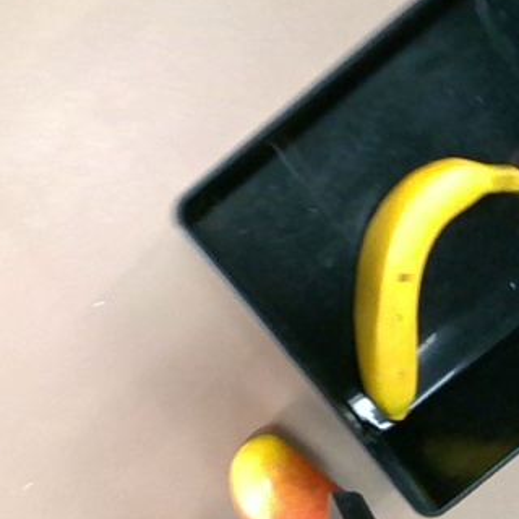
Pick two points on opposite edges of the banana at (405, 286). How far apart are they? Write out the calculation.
Physical size ~ 16.5 cm
Edge pixels: (360, 376), (470, 159)
Size in pixels = sqrt((470 - 360)**2 + (376 - 159)**2) = 243 px
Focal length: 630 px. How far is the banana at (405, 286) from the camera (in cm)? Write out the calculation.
Distance from the camera = focal length * physical size / size in pixels = 630 * 16.5 / 243 = 42.8 cm
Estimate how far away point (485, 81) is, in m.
0.438
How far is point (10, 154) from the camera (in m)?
0.434
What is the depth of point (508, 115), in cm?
44.1
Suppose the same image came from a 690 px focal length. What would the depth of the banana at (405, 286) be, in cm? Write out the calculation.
Distance from the camera = focal length * physical size / size in pixels = 690 * 16.5 / 243 = 46.9 cm
